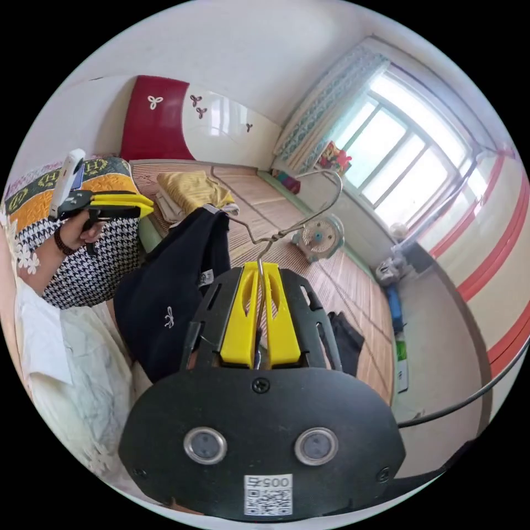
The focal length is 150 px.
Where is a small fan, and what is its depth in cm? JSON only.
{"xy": [321, 238], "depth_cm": 99.3}
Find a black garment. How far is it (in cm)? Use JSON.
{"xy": [348, 341], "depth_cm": 68.9}
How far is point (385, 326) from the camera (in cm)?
109.3
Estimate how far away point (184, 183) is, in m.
0.609
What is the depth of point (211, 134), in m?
0.902
